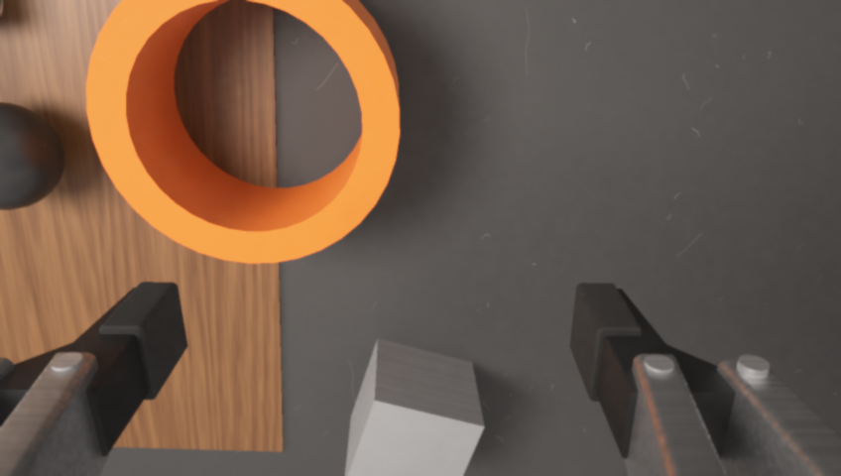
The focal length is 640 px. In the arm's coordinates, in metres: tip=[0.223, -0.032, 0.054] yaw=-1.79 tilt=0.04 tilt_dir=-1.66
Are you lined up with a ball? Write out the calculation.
Ball: pixel (27, 157)
Where the gripper would land: (384, 185)
Error right in the image ≈ -0.126 m
Error up in the image ≈ 0.007 m
Image right, in the arm's axes = (cos(yaw), sin(yaw)) = (cos(-1.79), sin(-1.79)) = (-0.217, -0.976)
Image up, in the arm's axes = (-sin(yaw), cos(yaw)) = (0.976, -0.217)
Move = error right × image right + error up × image up = -0.126 × (-0.217, -0.976) + 0.007 × (0.976, -0.217) = (0.034, 0.121) m
Goal = tip + move = (0.223, -0.032) + (0.034, 0.121) = (0.257, 0.089) m
Length of the move = √(0.034² + 0.121²) = 0.126 m
Lined up (within 0.02 m)? 0.126 ≥ 0.02, so no
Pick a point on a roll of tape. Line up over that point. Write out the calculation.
Roll of tape: pixel (198, 187)
Where the gripper would land: (384, 185)
Error right in the image ≈ -0.069 m
Error up in the image ≈ -0.007 m
Image right, in the arm's axes = (cos(yaw), sin(yaw)) = (cos(-1.79), sin(-1.79)) = (-0.217, -0.976)
Image up, in the arm's axes = (-sin(yaw), cos(yaw)) = (0.976, -0.217)
Move = error right × image right + error up × image up = -0.069 × (-0.217, -0.976) + (-0.007) × (0.976, -0.217) = (0.008, 0.069) m
Goal = tip + move = (0.223, -0.032) + (0.008, 0.069) = (0.231, 0.037) m
Length of the move = √(0.008² + 0.069²) = 0.069 m
Already lined up (within 0.02 m)? 0.069 ≥ 0.02, so no
